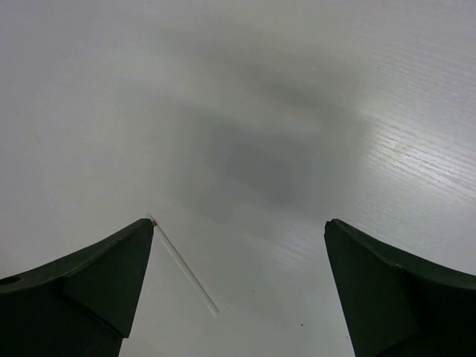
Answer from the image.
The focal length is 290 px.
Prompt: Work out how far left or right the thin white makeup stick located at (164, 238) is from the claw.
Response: About 7.9 cm left.

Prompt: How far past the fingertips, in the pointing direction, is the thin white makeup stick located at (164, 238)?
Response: About 7.7 cm.

